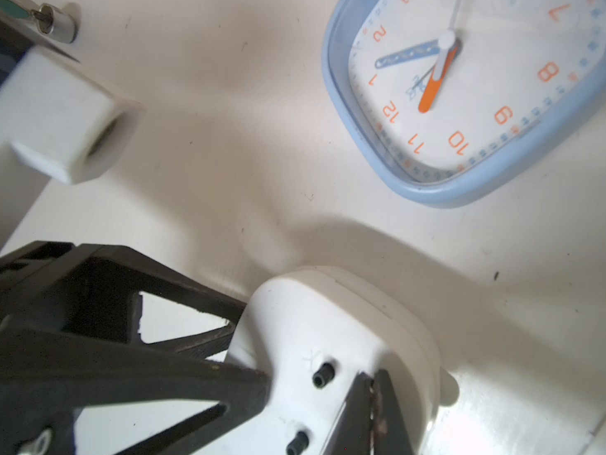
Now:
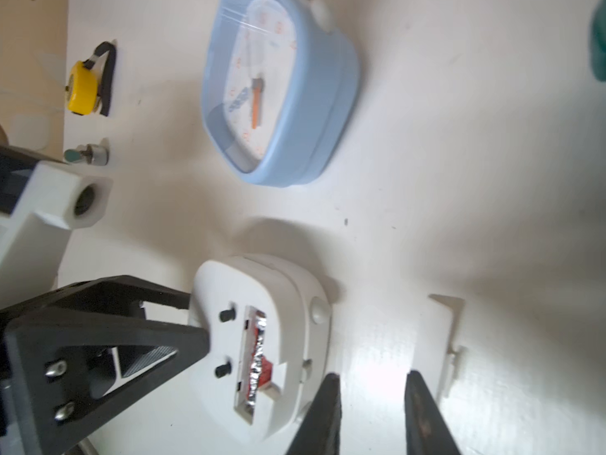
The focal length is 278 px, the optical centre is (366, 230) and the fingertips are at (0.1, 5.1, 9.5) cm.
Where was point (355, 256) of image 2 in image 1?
[500, 325]
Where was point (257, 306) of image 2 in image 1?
[371, 373]
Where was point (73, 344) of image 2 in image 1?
[72, 406]
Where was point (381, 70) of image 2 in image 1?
out of view
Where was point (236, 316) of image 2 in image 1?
[335, 377]
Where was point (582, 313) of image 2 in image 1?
out of view
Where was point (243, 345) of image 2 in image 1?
[336, 420]
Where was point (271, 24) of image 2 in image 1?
out of view
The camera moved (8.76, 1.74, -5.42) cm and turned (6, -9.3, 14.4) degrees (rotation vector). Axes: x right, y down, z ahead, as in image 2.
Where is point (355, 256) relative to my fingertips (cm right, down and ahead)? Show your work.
Same point in image 1: (500, 325)
Lens distortion: small
Corrected for the turn = (500, 325) rotated by (-6, 9.3, -14.4) degrees = (595, 322)
Parallax in x = 595 - 355 = 240 px
Pixels from centre = 595 - 366 = 229 px
Depth = (focal length * move right - pixels from centre * move ahead) / parallax = (278 * 8.76 - 229 * (-5.42)) / 240 = (2435.28 - (-1241.18)) / 240 = 3676.46 / 240 = 15.3 cm
Right of the camera = (x - centre x) * depth / focal length = (355 - 366) * 15.3 / 278 = -0.6 cm
Down from the camera = (y - centre y) * depth / focal length = (256 - 230) * 15.3 / 278 = 1.4 cm
Offset = (right, down, depth) - fingertips = (-0.6, 1.4, 15.3) - (0.1, 5.1, 9.5) = (-0.7, -3.7, 5.8) cm
Would closing now pinch that exact spot? no
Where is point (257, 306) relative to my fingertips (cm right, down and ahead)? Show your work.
Same point in image 1: (371, 373)
Lens distortion: small
Corrected for the turn = (371, 373) rotated by (-6, 9.3, -14.4) degrees = (461, 404)
Parallax in x = 461 - 257 = 204 px
Pixels from centre = 461 - 366 = 95 px
Depth = (focal length * move right - pixels from centre * move ahead) / parallax = (278 * 8.76 - 95 * (-5.42)) / 204 = (2435.28 - (-514.9)) / 204 = 2950.18 / 204 = 14.5 cm
Right of the camera ≈ -5.7 cm
Down from the camera ≈ 3.7 cm
Offset = (right, down, depth) - fingertips = (-5.7, 3.7, 14.5) - (0.1, 5.1, 9.5) = (-5.8, -1.4, 5.0) cm
Would closing now pinch that exact spot? no
